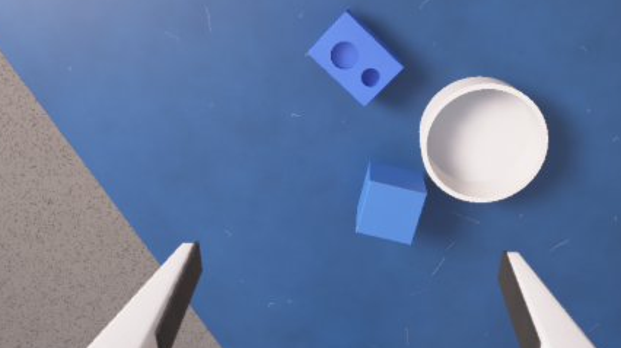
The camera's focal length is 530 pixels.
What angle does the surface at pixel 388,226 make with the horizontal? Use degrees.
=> 0 deg
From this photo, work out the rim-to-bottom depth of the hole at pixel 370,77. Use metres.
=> 0.012 m
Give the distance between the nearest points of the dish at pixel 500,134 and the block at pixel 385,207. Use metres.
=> 0.010 m
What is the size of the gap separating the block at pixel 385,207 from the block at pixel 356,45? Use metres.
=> 0.061 m
